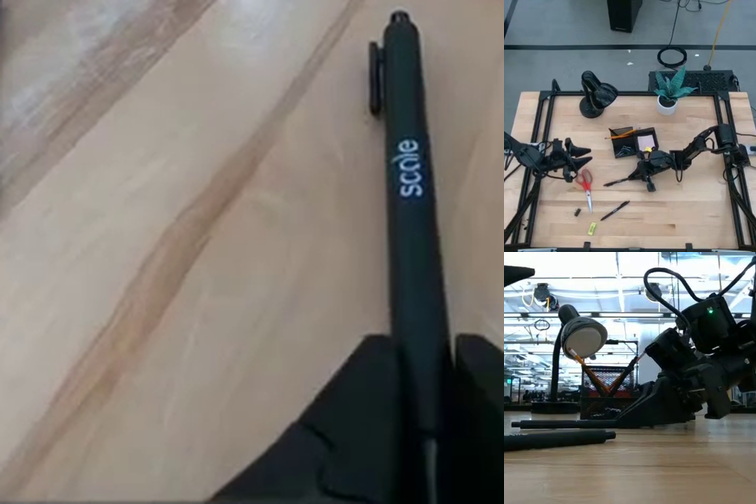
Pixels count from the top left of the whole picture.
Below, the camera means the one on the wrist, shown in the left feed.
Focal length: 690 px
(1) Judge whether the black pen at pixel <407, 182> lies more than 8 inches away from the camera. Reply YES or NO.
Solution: NO
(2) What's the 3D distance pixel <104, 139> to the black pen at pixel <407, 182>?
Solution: 3.1 inches
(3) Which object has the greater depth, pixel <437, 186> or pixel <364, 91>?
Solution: Pixel <364, 91>
